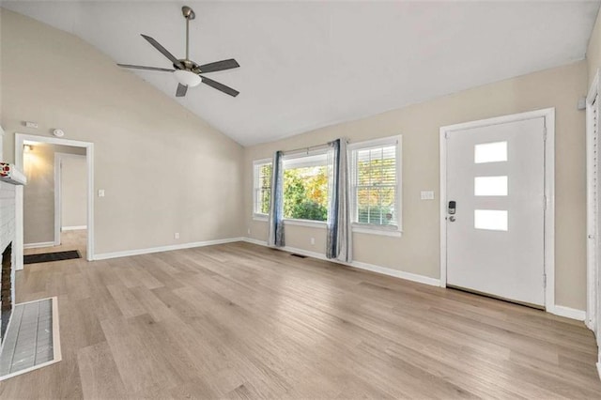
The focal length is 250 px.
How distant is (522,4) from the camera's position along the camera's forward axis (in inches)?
86.2

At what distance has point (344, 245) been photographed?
14.4 ft

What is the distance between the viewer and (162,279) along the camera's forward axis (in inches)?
143

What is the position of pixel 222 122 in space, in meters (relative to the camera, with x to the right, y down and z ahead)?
(-1.84, -1.82, 5.95)

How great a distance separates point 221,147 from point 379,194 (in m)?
4.26

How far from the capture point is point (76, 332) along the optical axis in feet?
7.18

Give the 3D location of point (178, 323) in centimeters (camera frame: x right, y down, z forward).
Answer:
(-114, 115, 237)

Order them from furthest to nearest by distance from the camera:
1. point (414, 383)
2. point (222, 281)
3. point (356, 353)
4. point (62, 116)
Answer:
1. point (62, 116)
2. point (222, 281)
3. point (356, 353)
4. point (414, 383)

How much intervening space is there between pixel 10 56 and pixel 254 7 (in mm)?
4222

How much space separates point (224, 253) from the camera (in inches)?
211

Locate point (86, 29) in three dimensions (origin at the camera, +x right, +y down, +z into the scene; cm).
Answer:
(-364, -291, 432)

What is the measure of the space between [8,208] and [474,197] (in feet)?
16.6

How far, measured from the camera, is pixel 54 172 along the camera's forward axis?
6.14 meters

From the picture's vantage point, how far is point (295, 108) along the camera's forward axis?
460 centimetres

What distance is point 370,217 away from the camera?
4219 millimetres

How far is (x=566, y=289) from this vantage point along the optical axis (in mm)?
2557

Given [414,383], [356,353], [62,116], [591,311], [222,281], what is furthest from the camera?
[62,116]

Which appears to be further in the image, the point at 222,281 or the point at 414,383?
the point at 222,281

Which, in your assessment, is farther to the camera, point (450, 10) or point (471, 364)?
point (450, 10)

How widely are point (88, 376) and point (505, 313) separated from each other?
3626 millimetres

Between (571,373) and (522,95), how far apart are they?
265 cm

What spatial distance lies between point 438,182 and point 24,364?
435 cm
